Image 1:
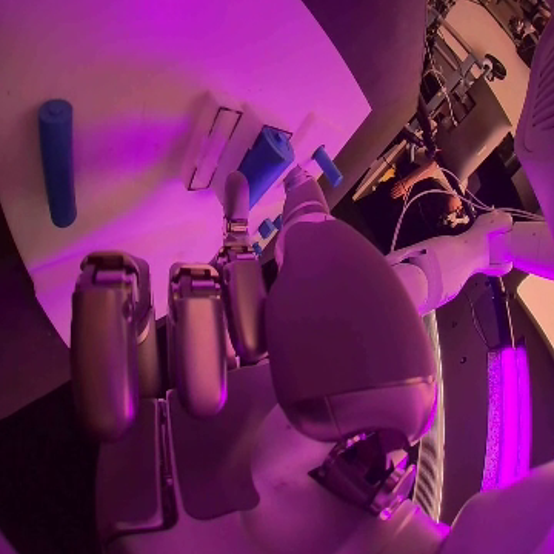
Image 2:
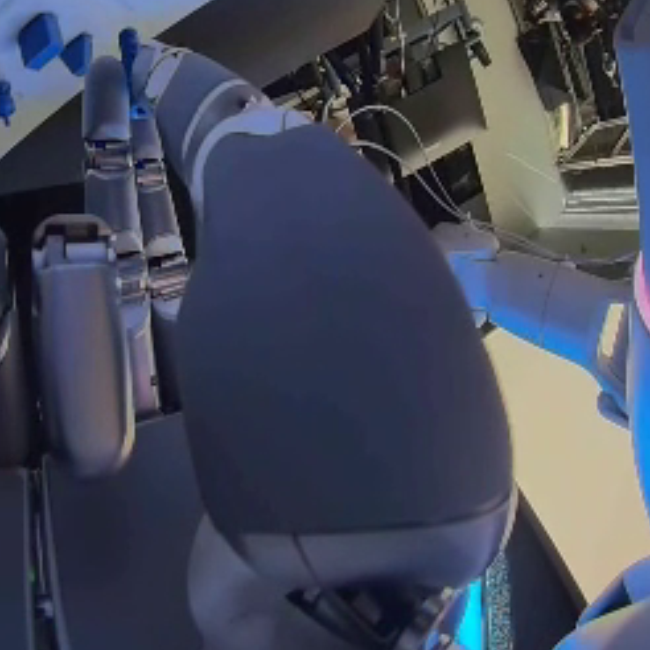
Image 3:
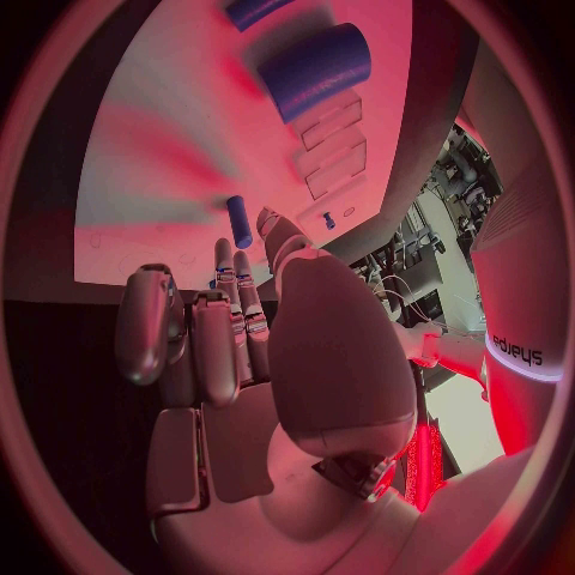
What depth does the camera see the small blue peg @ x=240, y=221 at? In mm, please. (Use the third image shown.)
About 130 mm
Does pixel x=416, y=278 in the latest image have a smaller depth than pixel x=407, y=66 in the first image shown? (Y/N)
N
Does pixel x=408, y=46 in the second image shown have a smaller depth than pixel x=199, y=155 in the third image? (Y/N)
N
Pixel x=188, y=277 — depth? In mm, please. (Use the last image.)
About 238 mm
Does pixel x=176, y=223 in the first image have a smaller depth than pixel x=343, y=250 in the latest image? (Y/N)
Y
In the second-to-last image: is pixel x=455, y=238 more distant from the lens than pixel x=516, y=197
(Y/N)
N
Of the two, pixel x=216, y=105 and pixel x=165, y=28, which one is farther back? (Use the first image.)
Pixel x=216, y=105
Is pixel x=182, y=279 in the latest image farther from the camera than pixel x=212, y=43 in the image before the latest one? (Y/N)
N
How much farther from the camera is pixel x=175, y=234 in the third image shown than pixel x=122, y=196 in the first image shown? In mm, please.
45 mm
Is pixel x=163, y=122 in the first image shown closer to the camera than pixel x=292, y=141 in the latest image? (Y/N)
Y
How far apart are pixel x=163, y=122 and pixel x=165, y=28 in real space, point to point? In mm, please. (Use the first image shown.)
About 42 mm
